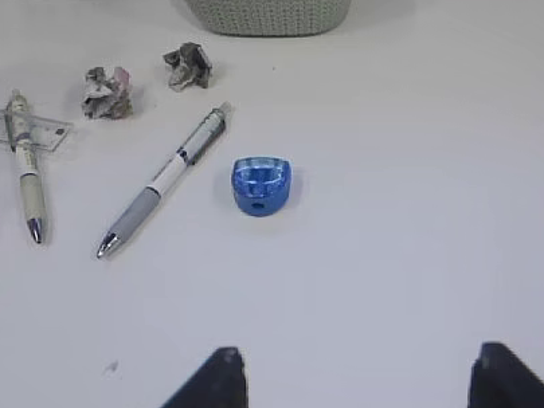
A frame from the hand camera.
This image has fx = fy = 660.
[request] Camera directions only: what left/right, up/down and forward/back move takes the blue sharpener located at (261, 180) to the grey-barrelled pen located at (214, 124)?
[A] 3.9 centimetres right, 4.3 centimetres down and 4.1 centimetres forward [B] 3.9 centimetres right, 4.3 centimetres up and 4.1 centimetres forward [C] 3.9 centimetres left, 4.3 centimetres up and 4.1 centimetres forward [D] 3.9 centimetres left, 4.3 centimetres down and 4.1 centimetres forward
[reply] [C] 3.9 centimetres left, 4.3 centimetres up and 4.1 centimetres forward
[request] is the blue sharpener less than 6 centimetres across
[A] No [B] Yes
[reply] [B] Yes
